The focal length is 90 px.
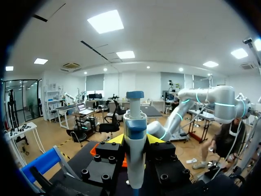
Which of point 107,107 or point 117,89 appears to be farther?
point 117,89

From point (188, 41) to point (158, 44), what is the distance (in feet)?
2.930

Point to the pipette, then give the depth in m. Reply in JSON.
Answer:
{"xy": [134, 135], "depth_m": 0.084}

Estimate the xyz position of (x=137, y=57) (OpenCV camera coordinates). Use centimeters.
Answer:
(10.9, -181.6, 324.2)

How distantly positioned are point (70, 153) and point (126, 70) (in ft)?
16.345

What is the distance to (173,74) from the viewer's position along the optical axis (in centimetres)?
498.8

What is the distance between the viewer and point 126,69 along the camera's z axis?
186.74 inches

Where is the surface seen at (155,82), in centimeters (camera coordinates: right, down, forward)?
(123.1, -117.3, 510.6)

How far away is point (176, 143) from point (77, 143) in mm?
2541

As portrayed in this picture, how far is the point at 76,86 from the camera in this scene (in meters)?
4.744

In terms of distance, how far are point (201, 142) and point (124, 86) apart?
478.2cm

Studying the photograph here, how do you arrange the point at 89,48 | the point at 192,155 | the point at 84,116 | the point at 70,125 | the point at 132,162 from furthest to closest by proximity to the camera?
the point at 70,125
the point at 89,48
the point at 84,116
the point at 192,155
the point at 132,162

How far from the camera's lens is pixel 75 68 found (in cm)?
347.0

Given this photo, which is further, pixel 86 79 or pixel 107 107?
pixel 86 79

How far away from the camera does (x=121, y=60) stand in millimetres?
3463

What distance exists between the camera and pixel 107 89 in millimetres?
5381

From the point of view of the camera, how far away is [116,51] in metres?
2.516

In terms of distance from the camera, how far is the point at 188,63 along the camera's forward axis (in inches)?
124.71
